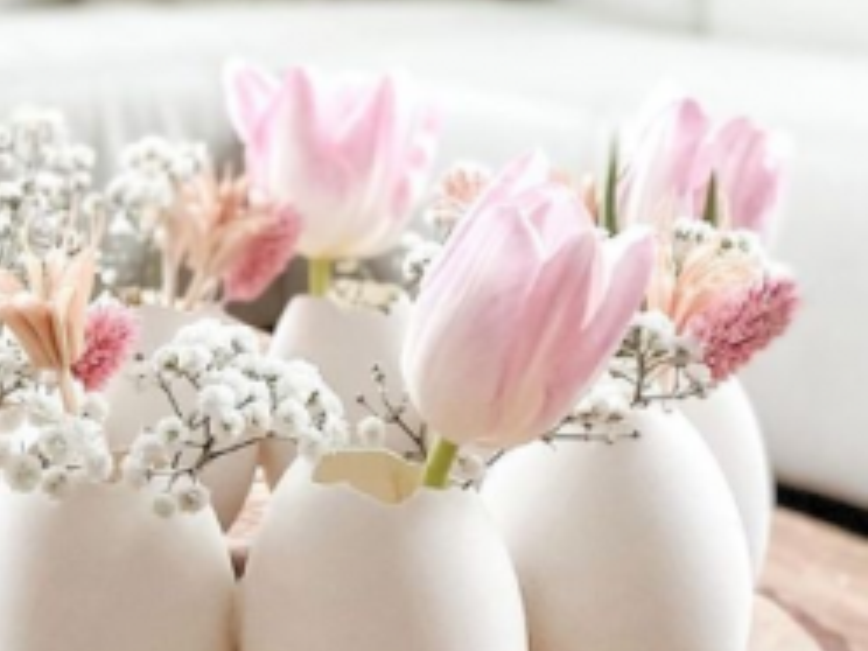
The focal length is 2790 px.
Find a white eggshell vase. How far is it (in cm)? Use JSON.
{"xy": [383, 645], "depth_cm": 46.3}
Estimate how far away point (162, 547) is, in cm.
46.9
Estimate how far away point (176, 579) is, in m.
0.47
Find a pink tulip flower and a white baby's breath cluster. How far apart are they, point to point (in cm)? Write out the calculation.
Pink tulip flower: at (519, 316), depth ≈ 43.8 cm
White baby's breath cluster: at (225, 411), depth ≈ 45.0 cm
Gap across the image ≈ 4.9 cm
Depth gap = 45.0 − 43.8 = 1.2 cm
Total distance = √(gap across the image² + depth gap²) = √(4.9² + 1.2²) = 5.0 cm
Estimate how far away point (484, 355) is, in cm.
44.0
